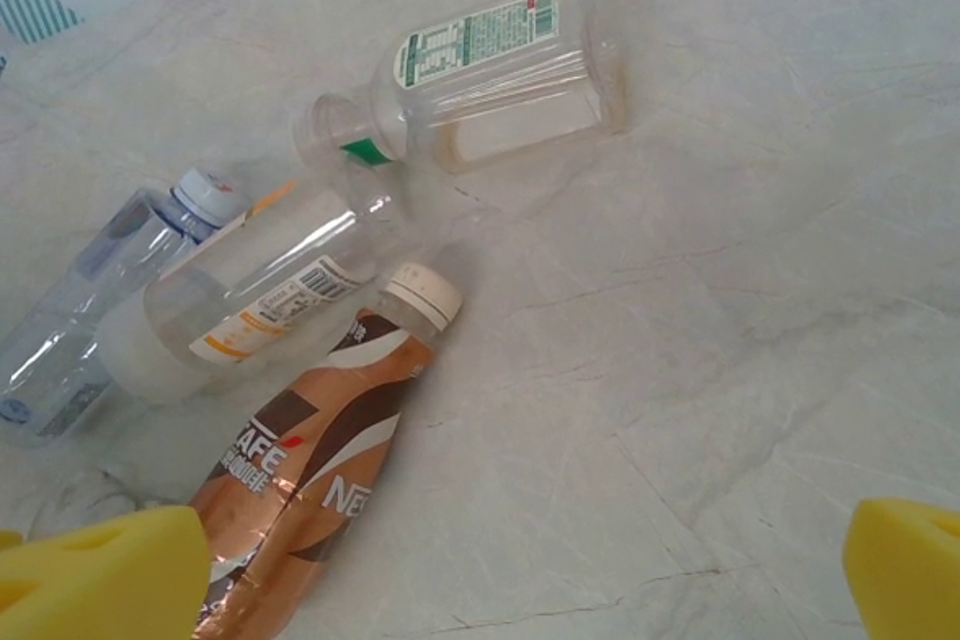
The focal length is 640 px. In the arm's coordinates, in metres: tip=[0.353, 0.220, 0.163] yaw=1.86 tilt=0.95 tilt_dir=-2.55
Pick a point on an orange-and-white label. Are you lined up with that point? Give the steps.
Orange-and-white label: pixel (273, 319)
Where the gripper would land, going straight down: (694, 563)
Offset right in the picture: about -0.173 m
Offset up in the picture: about 0.107 m
Picture right, in the arm's axes = (cos(yaw), sin(yaw)) = (cos(1.86), sin(1.86)) = (-0.285, 0.958)
Picture up, in the arm's axes = (-sin(yaw), cos(yaw)) = (-0.958, -0.285)
Move = offset right * picture right + offset up * picture up = -0.173 * (-0.285, 0.958) + 0.107 * (-0.958, -0.285) = (-0.053, -0.196) m
New position = tip + move = (0.353, 0.220) + (-0.053, -0.196) = (0.300, 0.024) m
Length of the move = sqrt((-0.053)^2 + (-0.196)^2) = 0.203 m
Lined up (within 0.02 m)? 0.203 >= 0.02, so no
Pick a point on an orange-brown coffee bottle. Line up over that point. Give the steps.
Orange-brown coffee bottle: pixel (309, 464)
Where the gripper would land, going straight down: (694, 563)
Offset right in the picture: about -0.129 m
Offset up in the picture: about 0.035 m
Picture right, in the arm's axes = (cos(yaw), sin(yaw)) = (cos(1.86), sin(1.86)) = (-0.285, 0.958)
Picture up, in the arm's axes = (-sin(yaw), cos(yaw)) = (-0.958, -0.285)
Move = offset right * picture right + offset up * picture up = -0.129 * (-0.285, 0.958) + 0.035 * (-0.958, -0.285) = (0.003, -0.134) m
New position = tip + move = (0.353, 0.220) + (0.003, -0.134) = (0.356, 0.086) m
Length of the move = sqrt(0.003^2 + (-0.134)^2) = 0.134 m
Lined up to begin with (within 0.02 m)? 0.134 >= 0.02, so no
